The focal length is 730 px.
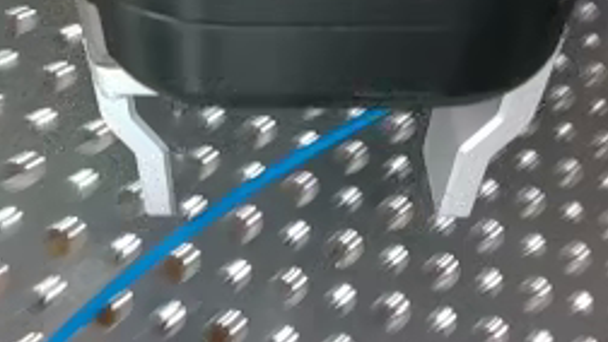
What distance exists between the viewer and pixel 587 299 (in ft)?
0.702

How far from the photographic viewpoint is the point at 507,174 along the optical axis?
225 millimetres

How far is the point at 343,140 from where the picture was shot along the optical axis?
0.691 feet

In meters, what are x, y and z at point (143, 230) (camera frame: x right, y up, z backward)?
(-0.039, -0.015, -0.178)

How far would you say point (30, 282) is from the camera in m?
0.163

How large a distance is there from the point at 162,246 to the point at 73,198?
0.081 ft

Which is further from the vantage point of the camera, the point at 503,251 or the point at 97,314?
the point at 503,251

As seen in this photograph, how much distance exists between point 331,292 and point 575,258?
0.256 feet

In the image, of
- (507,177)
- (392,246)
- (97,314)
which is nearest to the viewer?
(97,314)

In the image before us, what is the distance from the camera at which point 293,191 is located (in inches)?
7.77

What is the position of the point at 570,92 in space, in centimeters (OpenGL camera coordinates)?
(8.8, 2.6, -25.1)

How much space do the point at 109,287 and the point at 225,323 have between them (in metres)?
0.029

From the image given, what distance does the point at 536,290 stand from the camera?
0.210 m

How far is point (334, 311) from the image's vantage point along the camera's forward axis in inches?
7.30

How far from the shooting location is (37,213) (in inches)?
6.71

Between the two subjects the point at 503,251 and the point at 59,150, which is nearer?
the point at 59,150

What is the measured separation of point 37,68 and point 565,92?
16.8 centimetres

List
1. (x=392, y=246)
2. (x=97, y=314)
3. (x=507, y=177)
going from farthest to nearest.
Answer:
1. (x=507, y=177)
2. (x=392, y=246)
3. (x=97, y=314)

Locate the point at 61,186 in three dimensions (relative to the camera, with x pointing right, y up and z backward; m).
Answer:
(-0.059, -0.004, -0.176)

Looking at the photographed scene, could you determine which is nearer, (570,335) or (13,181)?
(13,181)

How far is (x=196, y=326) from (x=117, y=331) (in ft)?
0.061

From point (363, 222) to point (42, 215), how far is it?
0.274ft

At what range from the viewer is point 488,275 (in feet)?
0.675
